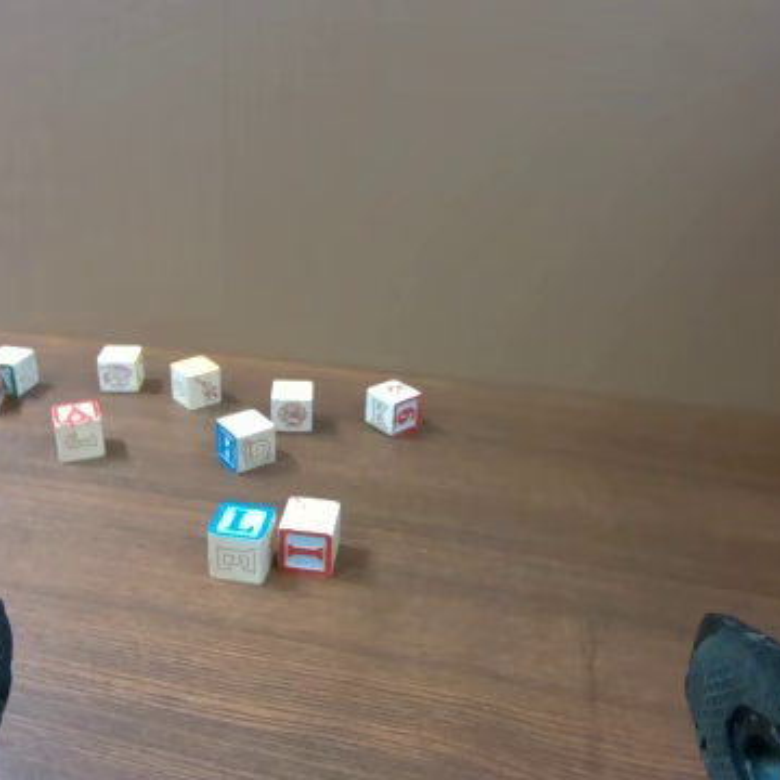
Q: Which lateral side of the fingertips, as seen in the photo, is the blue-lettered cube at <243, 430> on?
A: Left.
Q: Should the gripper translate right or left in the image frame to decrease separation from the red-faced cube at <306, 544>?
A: Left.
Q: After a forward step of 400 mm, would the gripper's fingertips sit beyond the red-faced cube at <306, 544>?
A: Yes.
